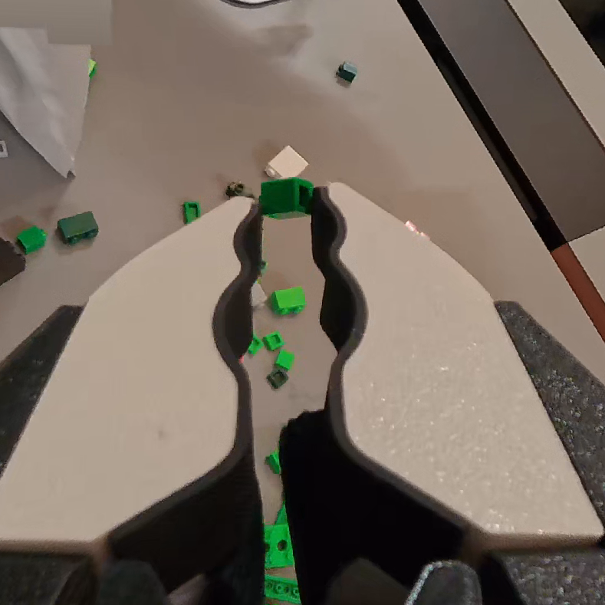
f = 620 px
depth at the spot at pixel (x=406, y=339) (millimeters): 89
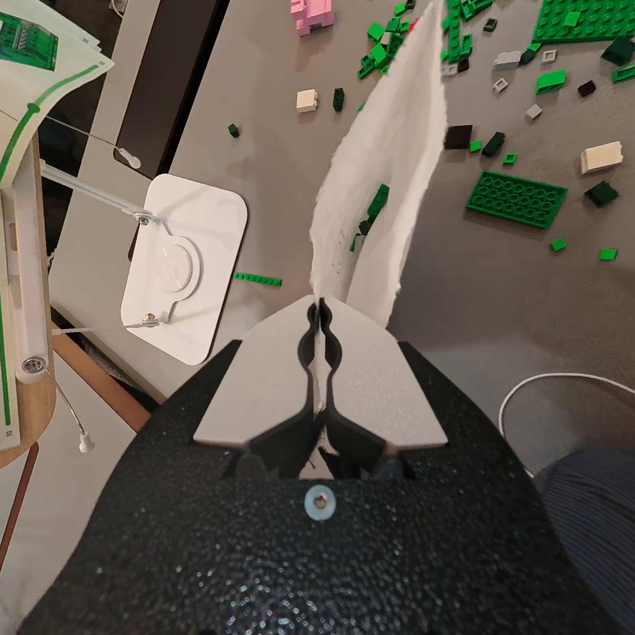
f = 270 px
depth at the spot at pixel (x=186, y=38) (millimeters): 339
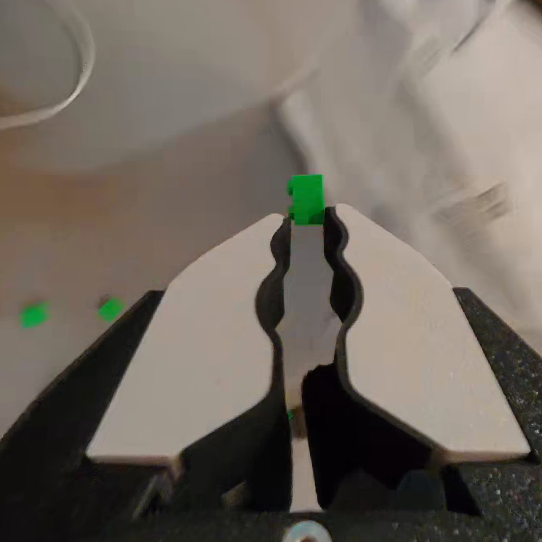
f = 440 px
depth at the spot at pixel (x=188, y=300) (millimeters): 95
